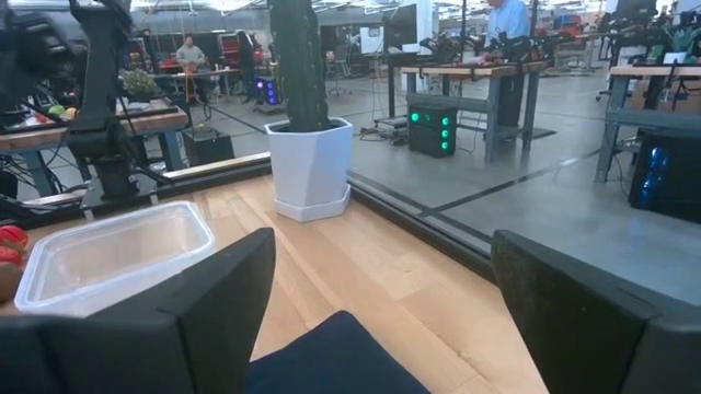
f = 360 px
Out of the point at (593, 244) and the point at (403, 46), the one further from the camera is the point at (403, 46).
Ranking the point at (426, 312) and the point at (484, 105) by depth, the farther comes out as the point at (484, 105).
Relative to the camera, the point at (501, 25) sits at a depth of 2.65 m.
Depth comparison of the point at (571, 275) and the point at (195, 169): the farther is the point at (195, 169).
